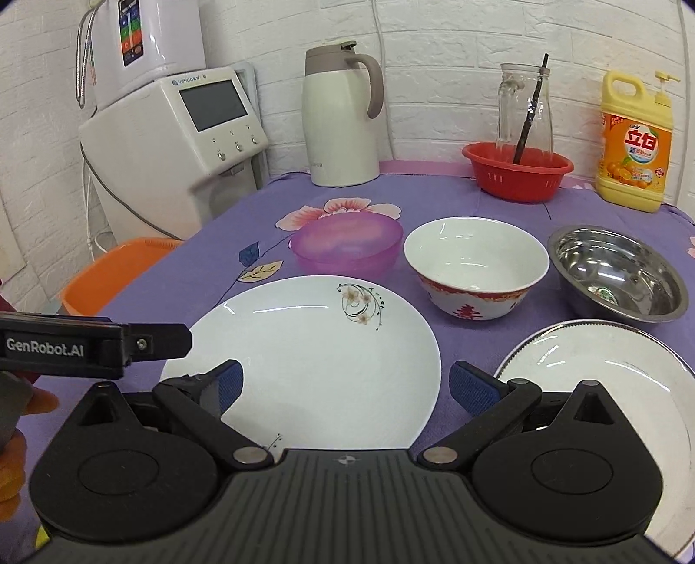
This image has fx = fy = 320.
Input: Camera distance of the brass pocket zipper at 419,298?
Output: I can't find the brass pocket zipper in this picture.
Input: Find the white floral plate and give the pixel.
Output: 313,360
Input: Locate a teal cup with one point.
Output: I don't see the teal cup anywhere in the frame.
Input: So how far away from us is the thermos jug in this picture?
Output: 485 mm.
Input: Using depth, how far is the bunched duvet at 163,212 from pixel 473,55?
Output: There isn't a bunched duvet in this view.
